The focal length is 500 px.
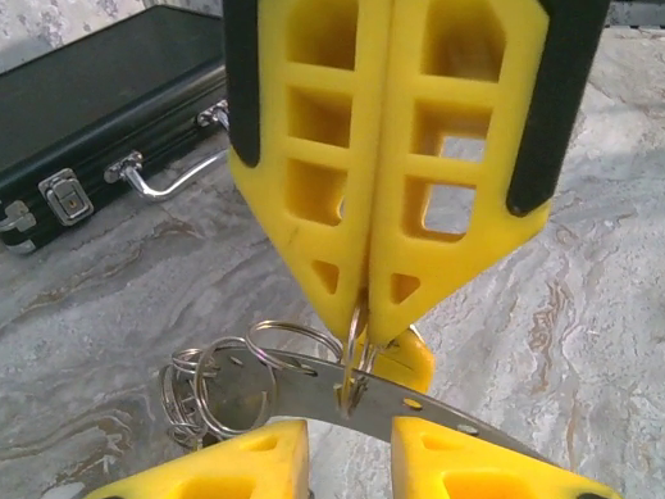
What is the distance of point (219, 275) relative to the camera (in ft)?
1.125

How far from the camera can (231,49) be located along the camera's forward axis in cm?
7.5

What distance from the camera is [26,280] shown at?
1.205 ft

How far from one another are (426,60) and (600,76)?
1.553ft

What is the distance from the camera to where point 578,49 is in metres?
0.060

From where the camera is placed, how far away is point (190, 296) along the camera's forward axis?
33.2cm

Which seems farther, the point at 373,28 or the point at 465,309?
the point at 465,309

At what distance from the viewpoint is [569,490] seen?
63 millimetres

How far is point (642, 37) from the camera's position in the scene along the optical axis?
1.633ft

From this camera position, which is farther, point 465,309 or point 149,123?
point 149,123

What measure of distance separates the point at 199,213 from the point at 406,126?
34.4 cm

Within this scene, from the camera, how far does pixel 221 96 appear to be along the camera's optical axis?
1.483 feet

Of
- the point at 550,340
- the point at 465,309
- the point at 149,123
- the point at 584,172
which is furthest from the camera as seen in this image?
the point at 149,123

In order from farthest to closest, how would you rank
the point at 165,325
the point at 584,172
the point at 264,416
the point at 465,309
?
the point at 584,172 > the point at 165,325 > the point at 465,309 > the point at 264,416

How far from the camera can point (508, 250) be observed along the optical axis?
0.074m

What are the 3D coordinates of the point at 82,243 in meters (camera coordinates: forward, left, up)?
(0.389, 0.193, 0.005)

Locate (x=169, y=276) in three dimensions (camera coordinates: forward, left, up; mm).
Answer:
(349, 113, -19)

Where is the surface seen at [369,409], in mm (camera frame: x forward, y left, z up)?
(106, -8, -34)

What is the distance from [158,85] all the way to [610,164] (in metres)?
0.363

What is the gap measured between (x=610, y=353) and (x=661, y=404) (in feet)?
0.108

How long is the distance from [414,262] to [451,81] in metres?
0.028

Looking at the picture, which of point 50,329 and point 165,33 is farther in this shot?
point 165,33

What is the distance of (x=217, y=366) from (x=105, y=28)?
1.783 feet
